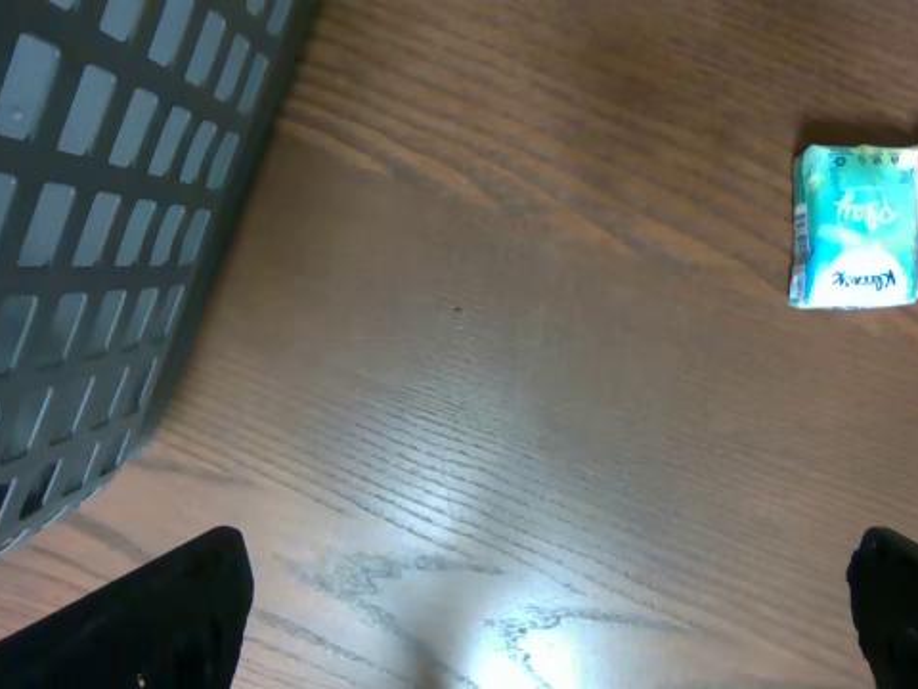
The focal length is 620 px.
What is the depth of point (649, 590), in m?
0.336
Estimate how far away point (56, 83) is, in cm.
16.4
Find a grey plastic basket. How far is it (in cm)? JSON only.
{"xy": [104, 98], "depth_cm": 18.4}
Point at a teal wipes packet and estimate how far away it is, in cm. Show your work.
Pixel: (855, 182)
Edges: (856, 148), (856, 307)
Span in the image = 307 - 148 = 159 px
Physical span ~ 7.3 cm
Distance = focal length * physical span / span in the image = 620 * 7.3 / 159 = 28.5 cm
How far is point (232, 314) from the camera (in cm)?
33.0
